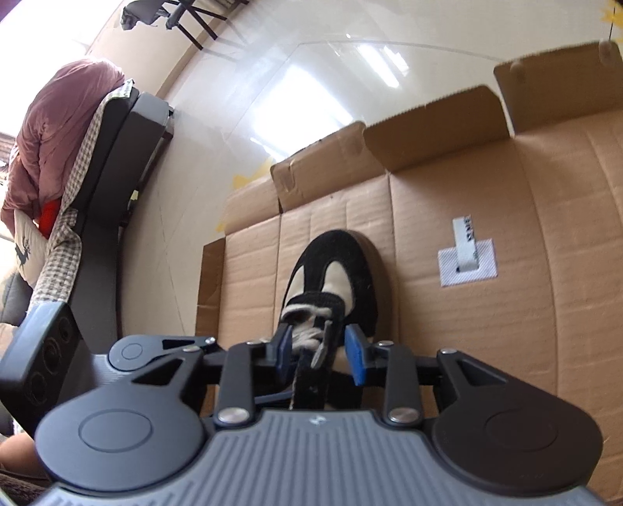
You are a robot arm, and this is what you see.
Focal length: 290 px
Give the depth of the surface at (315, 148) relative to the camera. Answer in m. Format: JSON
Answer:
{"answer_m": 0.309}
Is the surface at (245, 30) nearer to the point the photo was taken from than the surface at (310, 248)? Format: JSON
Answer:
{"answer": false}
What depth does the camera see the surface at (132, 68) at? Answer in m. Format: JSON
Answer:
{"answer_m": 1.867}
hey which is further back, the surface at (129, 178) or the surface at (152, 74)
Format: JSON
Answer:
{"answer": "surface at (152, 74)"}
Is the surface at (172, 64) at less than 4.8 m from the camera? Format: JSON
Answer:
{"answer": true}
